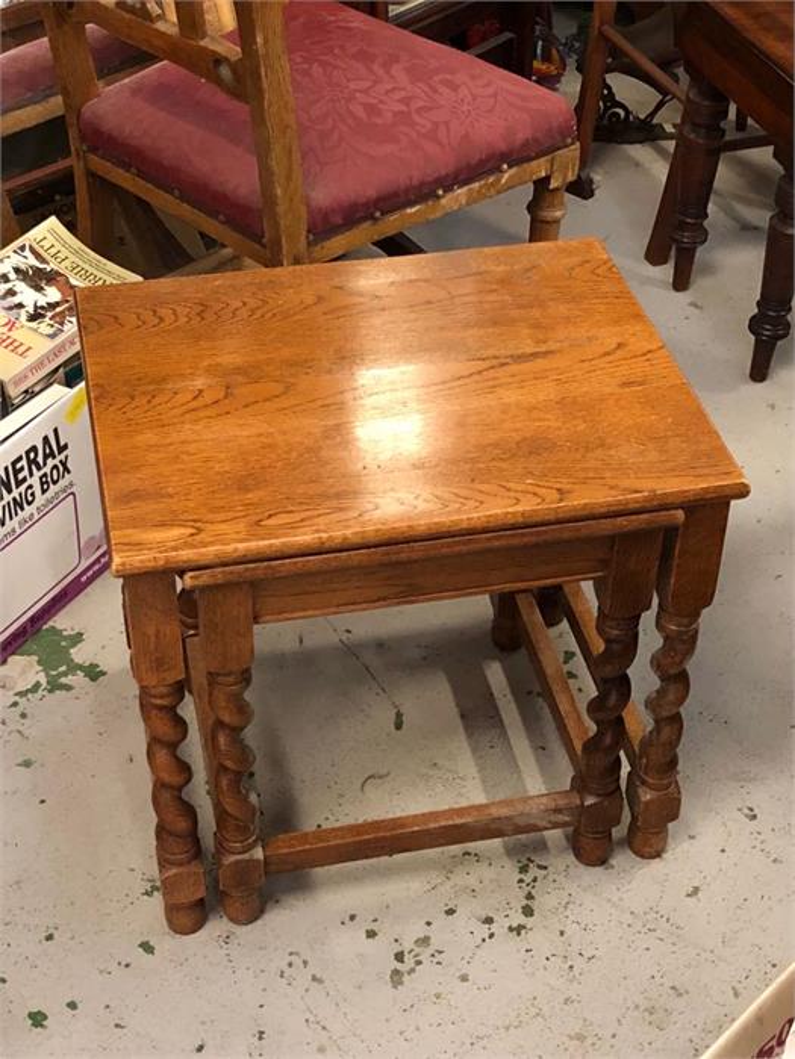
Between the turned wooden leg @ (673, 673) and the chair leg @ (697, 171), the one lying at greater depth is the chair leg.
The vector from the table apron @ (433, 571) to the barley twist leg @ (606, 740) has a length of one foot.
Of the pair the table foot @ (774, 285) and the table apron @ (433, 571), the one farther out is the table foot.
